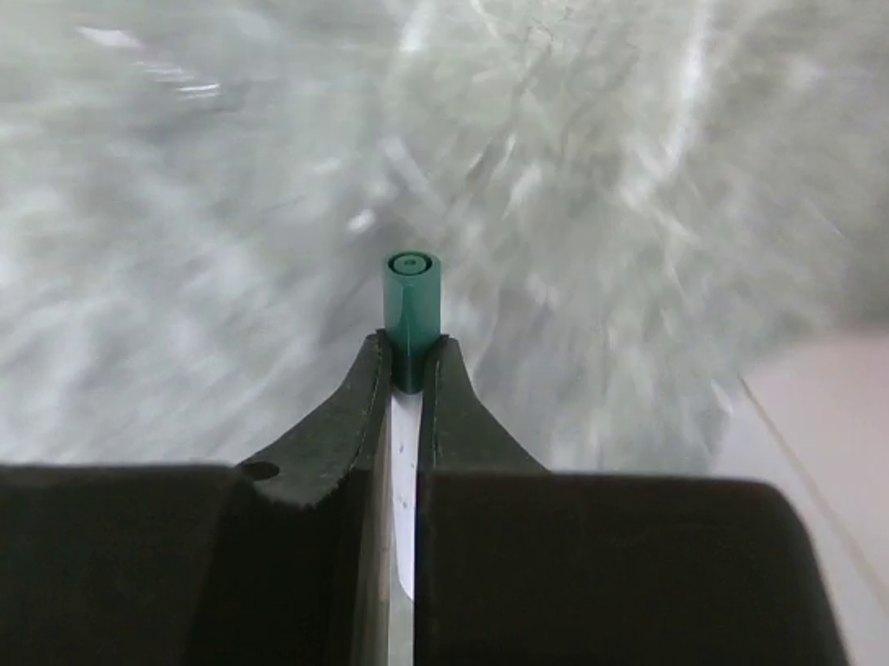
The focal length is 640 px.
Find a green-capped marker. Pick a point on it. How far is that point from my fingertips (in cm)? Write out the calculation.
Where the fingertips would meet: at (414, 350), depth ≈ 14.9 cm
Green-capped marker: at (411, 273), depth ≈ 13.2 cm
Ahead = object depth - fingertip depth = 13.2 - 14.9 = -1.7 cm
Right of the fingertips ≈ 0.0 cm
Down from the fingertips ≈ -1.8 cm
Distance = sqrt(ahead^2 + right^2 + down^2) = sqrt((-1.7)^2 + 0.0^2 + (-1.8)^2) = 2.5 cm
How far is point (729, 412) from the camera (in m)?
0.203
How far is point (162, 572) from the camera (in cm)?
3.0
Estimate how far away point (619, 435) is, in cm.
20.7
